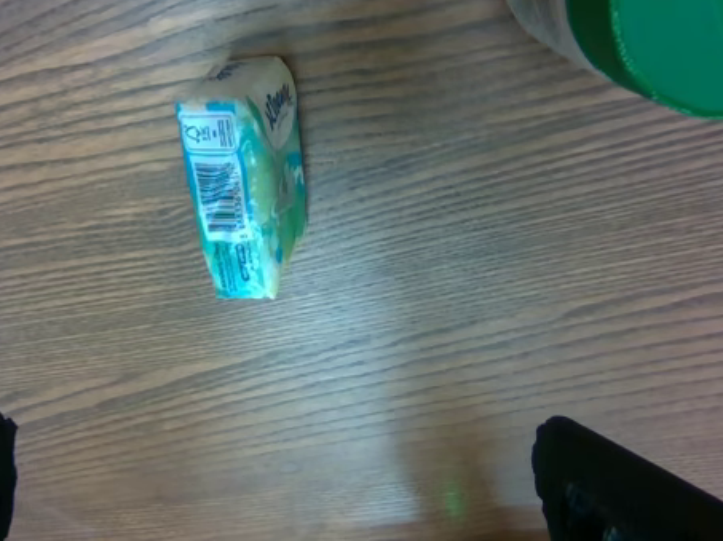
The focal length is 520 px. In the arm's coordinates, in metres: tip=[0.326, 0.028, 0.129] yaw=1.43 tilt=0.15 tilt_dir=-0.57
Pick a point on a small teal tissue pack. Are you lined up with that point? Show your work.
Small teal tissue pack: at (244, 181)
Spot straight below the gripper: (311, 158)
Gap right in the image ≈ -0.018 m
Gap up in the image ≈ 0.014 m (measured parallel to the ground, though from here the point appears below the landing spot)
Image right, in the arm's axes = (cos(yaw), sin(yaw)) = (cos(1.43), sin(1.43)) = (0.140, 0.990)
Image up, in the arm's axes = (-sin(yaw), cos(yaw)) = (-0.990, 0.140)
Move = gap right × image right + gap up × image up = -0.018 × (0.140, 0.990) + 0.014 × (-0.990, 0.140) = (-0.016, -0.016) m
Goal = tip + move = (0.326, 0.028) + (-0.016, -0.016) = (0.310, 0.012) m
Length of the move = √((-0.016)² + (-0.016)²) = 0.023 m
Lined up (within 0.02 m)? 0.023 ≥ 0.02, so no
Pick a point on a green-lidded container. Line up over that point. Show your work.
Green-lidded container: at (675, 31)
Spot straight below the gripper: (311, 158)
Gap right in the image ≈ 0.073 m
Gap up in the image ≈ 0.063 m
Image right, in the arm's axes = (cos(yaw), sin(yaw)) = (cos(1.43), sin(1.43)) = (0.140, 0.990)
Image up, in the arm's axes = (-sin(yaw), cos(yaw)) = (-0.990, 0.140)
Move = gap right × image right + gap up × image up = 0.073 × (0.140, 0.990) + 0.063 × (-0.990, 0.140) = (-0.052, 0.081) m
Goal = tip + move = (0.326, 0.028) + (-0.052, 0.081) = (0.274, 0.109) m
Length of the move = √((-0.052)² + 0.081²) = 0.096 m
Lined up already (within 0.02 m)? 0.096 ≥ 0.02, so no
